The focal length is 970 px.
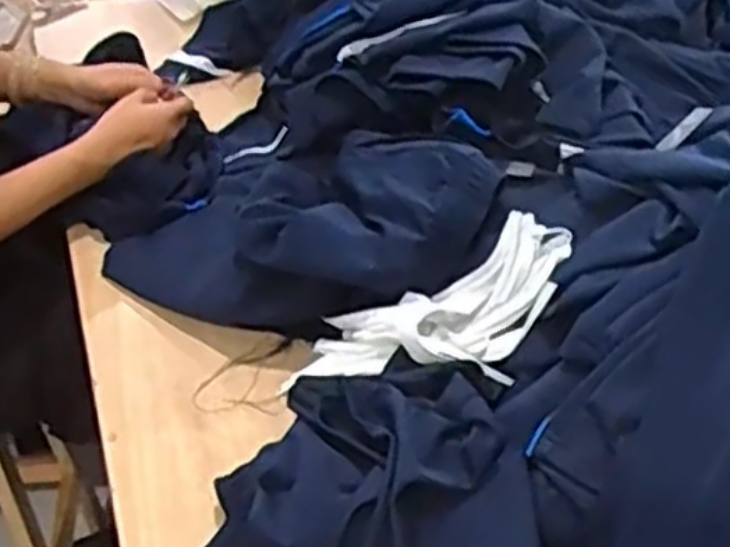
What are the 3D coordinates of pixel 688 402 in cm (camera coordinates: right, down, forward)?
(23.0, 9.2, 68.6)

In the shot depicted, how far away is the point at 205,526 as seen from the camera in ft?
2.546

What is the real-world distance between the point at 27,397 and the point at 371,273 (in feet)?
1.669

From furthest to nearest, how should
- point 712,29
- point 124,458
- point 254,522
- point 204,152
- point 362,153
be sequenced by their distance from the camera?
point 712,29 > point 204,152 > point 362,153 > point 124,458 > point 254,522

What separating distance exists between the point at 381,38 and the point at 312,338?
0.361 metres

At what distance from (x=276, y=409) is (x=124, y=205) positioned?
14.53 inches

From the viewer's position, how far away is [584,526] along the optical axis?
695 millimetres

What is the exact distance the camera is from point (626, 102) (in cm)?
102.8

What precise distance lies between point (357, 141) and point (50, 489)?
2.908ft

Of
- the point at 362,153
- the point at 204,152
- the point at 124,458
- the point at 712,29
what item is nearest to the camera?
the point at 124,458

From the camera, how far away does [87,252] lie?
1.053m

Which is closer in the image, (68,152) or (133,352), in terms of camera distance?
(133,352)

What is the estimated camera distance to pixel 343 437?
2.449 ft

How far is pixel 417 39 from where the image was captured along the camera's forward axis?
1.045m

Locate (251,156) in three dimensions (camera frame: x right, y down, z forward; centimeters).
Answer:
(-13.5, -13.9, 115.9)

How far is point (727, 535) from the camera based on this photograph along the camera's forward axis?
62.1 cm

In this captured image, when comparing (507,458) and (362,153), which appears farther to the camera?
(362,153)

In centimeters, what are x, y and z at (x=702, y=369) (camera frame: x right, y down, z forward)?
(24.2, 6.9, 69.2)

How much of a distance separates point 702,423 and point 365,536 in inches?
9.71

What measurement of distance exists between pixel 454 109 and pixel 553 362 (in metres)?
0.299

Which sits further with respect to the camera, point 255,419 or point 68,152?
point 68,152

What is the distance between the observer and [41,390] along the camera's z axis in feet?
3.785

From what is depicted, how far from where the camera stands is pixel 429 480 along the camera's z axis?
27.98 inches
